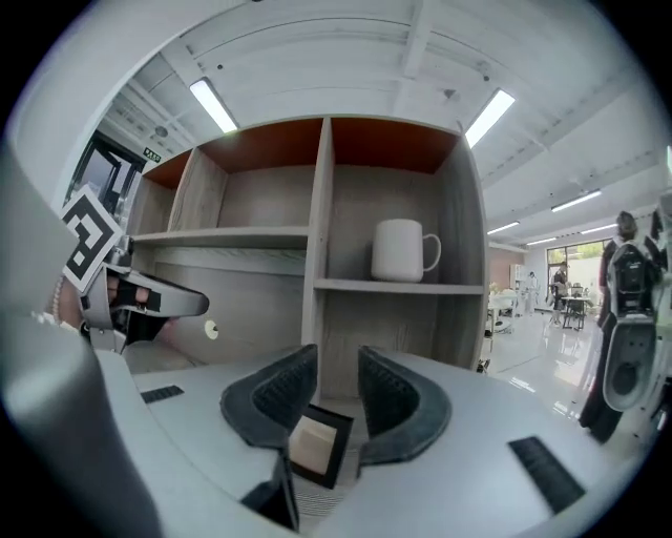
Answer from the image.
### How far do you reckon the surface at [299, 121] is from the surface at [359, 322]? Roughly is fine.
About 402 millimeters.

### distance camera the surface at [316, 133]
Roughly is fine.
It's about 247 millimeters away.

### whats closer to the camera the surface at [359, 322] or the surface at [458, 344]
That would be the surface at [458, 344].

